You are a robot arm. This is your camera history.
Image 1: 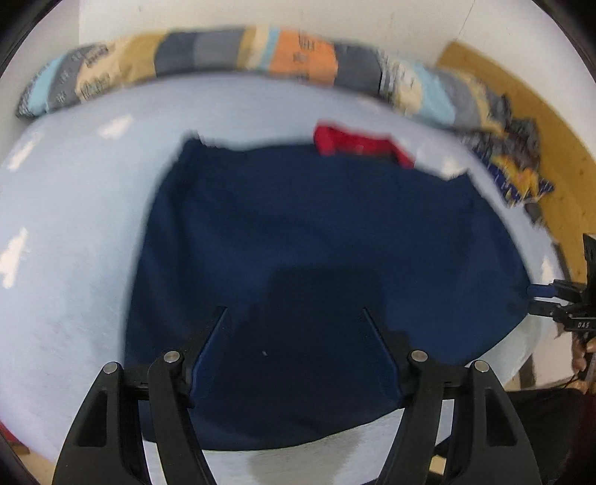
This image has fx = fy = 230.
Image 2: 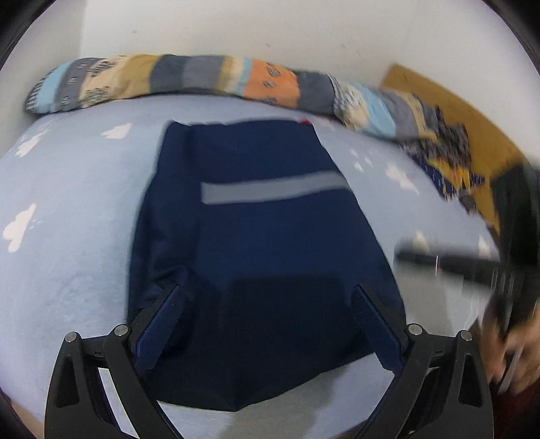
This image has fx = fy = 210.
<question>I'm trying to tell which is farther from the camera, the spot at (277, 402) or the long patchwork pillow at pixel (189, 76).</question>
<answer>long patchwork pillow at pixel (189, 76)</answer>
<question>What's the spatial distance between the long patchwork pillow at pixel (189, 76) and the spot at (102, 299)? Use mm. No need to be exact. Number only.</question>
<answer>637</answer>
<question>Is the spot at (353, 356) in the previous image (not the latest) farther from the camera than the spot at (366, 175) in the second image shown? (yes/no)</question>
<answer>No.</answer>
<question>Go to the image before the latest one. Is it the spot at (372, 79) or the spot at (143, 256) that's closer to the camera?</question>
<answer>spot at (143, 256)</answer>
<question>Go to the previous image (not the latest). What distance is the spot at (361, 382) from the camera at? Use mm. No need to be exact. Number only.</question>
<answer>167</answer>
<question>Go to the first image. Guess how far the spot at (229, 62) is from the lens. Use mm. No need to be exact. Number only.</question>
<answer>422</answer>
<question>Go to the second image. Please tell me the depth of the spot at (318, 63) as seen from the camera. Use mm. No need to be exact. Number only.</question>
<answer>944</answer>
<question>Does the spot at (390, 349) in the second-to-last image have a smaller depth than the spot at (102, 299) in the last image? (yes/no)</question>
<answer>Yes.</answer>
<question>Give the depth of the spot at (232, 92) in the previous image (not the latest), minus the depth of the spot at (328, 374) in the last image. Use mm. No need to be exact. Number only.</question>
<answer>236</answer>
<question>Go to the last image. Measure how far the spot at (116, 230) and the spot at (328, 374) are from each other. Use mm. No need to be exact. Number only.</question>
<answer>283</answer>
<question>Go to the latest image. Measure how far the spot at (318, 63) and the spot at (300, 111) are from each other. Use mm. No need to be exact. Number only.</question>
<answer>677</answer>
